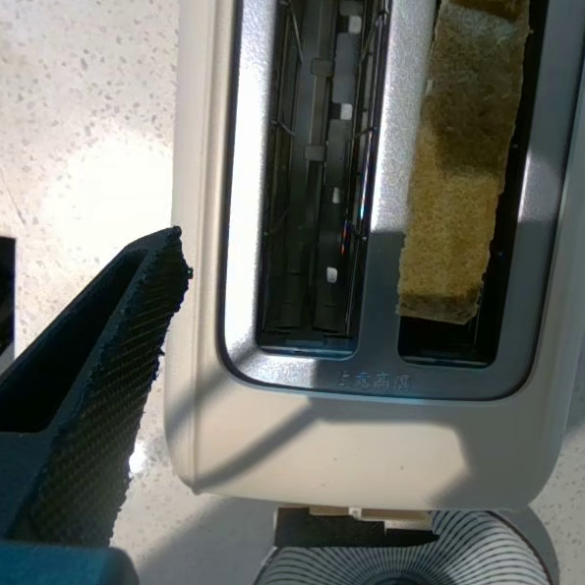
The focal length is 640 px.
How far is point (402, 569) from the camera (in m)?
0.355
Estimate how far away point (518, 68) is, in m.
0.133
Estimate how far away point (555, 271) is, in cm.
16.2
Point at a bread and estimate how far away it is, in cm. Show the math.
Location: (473, 123)
Edges: (421, 119), (512, 133)
Size in pixels = sqrt((512 - 421)**2 + (133 - 119)**2) = 92 px
Actual size ~ 2.0 cm
Depth = focal length * actual size / size in pixels = 640 * 2.0 / 92 = 13.9 cm
